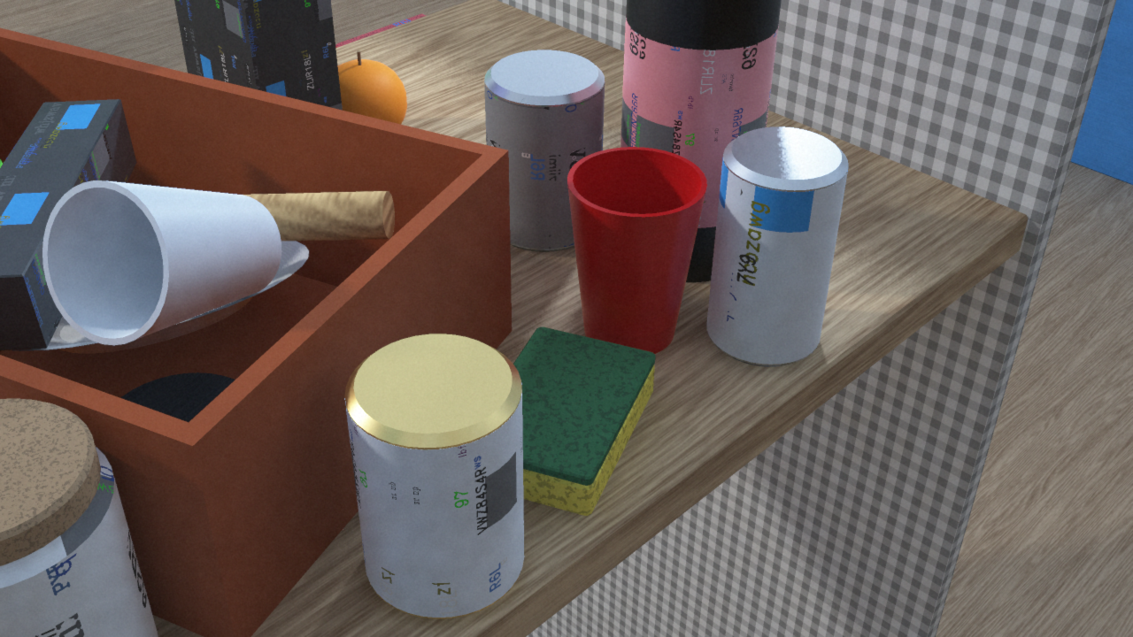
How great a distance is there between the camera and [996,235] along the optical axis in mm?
824

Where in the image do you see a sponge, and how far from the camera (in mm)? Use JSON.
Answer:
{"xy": [578, 414], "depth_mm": 631}

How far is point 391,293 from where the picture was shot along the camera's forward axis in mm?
584

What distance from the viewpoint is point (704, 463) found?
64.5 cm

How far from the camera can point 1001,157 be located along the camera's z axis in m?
0.841

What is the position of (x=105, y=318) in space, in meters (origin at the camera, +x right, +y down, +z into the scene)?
(-0.209, 0.000, 0.566)

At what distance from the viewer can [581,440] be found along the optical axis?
61.5 centimetres

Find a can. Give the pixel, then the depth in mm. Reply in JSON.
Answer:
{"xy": [543, 137], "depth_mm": 749}

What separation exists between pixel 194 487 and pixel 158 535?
4.8cm

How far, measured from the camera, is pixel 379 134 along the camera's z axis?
682 mm

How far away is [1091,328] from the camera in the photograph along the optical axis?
2294mm

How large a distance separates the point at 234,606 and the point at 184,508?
0.057 meters

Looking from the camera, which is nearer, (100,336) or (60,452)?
(60,452)

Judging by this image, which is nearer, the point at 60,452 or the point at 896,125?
the point at 60,452

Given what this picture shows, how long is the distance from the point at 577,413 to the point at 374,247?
0.585ft

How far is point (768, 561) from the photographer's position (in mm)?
1206

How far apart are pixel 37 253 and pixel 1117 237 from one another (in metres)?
2.400

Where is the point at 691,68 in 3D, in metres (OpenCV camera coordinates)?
(0.070, -0.139, 0.691)

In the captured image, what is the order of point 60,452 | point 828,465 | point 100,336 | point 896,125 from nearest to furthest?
point 60,452, point 100,336, point 896,125, point 828,465
